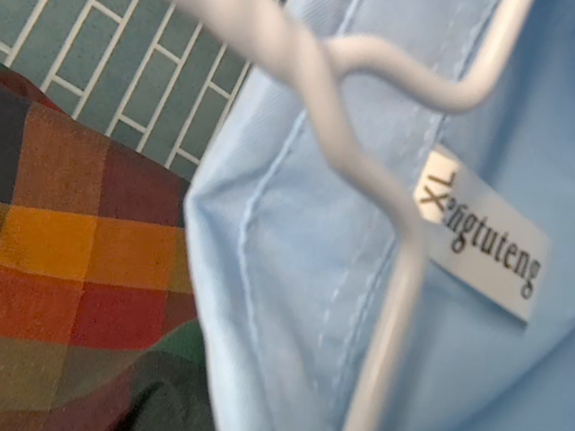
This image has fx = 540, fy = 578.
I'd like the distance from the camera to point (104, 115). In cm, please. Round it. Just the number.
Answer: 62
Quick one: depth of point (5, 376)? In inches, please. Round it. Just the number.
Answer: 10
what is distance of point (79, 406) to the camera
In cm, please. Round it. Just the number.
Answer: 25
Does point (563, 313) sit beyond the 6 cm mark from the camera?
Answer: yep
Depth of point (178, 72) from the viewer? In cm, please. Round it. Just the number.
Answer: 67
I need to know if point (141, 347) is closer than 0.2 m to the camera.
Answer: nope
